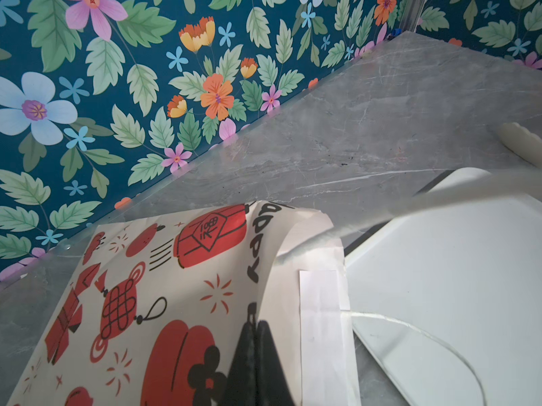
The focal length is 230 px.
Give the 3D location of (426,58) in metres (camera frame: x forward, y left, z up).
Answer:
(0.558, -0.360, 0.316)

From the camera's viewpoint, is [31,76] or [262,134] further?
[262,134]

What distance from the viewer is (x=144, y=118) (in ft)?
1.22

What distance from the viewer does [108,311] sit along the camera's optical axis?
0.17m

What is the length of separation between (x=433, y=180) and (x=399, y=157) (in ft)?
0.20

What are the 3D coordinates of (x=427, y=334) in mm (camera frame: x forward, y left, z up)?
(260, -172, -136)

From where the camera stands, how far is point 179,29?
1.101 feet

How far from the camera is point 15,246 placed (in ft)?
1.14

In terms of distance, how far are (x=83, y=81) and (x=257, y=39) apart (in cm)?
28.9

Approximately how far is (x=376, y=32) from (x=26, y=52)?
0.72m

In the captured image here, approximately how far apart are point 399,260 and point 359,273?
0.06 metres

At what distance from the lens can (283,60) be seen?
483mm

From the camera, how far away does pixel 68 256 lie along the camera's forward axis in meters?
0.36

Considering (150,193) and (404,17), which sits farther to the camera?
(404,17)

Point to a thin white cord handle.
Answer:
(412,327)

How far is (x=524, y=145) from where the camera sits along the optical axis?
1.240 feet

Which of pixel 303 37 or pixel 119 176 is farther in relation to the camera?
pixel 303 37

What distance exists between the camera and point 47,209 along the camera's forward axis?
350mm
